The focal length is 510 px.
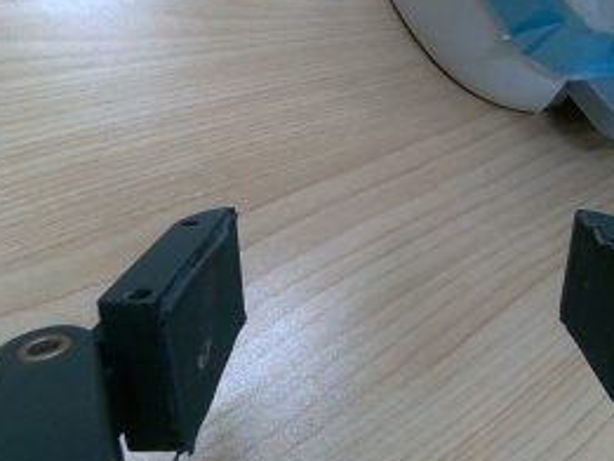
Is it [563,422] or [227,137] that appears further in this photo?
[227,137]

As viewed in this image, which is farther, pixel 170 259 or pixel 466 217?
pixel 466 217

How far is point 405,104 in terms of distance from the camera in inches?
8.63

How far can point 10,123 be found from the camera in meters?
0.184

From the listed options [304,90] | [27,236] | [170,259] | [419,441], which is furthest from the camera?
[304,90]

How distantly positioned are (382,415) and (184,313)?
0.085 metres

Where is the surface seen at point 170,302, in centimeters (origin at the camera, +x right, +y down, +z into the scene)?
(-1.9, 1.0, 7.7)

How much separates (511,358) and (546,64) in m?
0.119

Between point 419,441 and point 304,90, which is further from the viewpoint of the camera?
point 304,90

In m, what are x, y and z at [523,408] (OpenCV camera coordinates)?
(0.067, 0.055, 0.150)

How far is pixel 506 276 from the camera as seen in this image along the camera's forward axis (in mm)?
177

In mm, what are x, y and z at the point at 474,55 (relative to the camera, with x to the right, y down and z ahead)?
(71, -75, 213)

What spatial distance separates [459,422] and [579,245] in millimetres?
74

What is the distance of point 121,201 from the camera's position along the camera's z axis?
17.3 centimetres

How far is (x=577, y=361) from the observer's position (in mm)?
161

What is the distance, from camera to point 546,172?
0.209m

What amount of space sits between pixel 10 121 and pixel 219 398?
0.389ft

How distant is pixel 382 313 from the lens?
16.2 centimetres

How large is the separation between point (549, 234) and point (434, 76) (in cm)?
9.1

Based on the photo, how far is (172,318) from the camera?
7.7 centimetres

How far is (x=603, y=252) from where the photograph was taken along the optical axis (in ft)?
0.285

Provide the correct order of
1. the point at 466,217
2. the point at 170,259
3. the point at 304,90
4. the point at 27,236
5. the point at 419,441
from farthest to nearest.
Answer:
the point at 304,90, the point at 466,217, the point at 27,236, the point at 419,441, the point at 170,259

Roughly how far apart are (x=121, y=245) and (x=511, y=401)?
0.426ft
